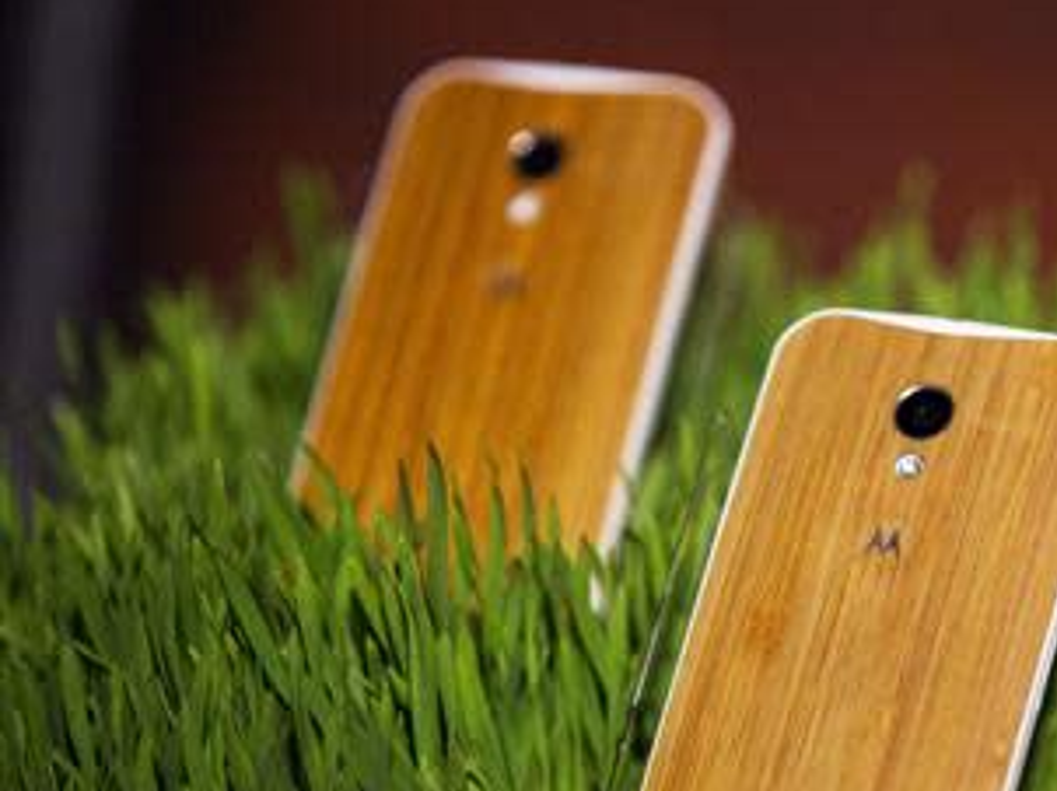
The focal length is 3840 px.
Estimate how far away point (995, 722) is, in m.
0.626
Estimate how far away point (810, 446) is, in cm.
66.5
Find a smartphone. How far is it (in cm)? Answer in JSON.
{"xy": [880, 621], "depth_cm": 64.2}
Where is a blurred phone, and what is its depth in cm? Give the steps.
Pixel: (516, 292)
Endpoints: (418, 502), (621, 71)
Size in pixels = √((621 - 418)² + (502 - 71)²) = 476 px
Real size ≈ 10.1 cm
Depth = focal length × real size / size in pixels = 3840 × 10.1 / 476 = 81.5 cm
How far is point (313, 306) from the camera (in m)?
0.951
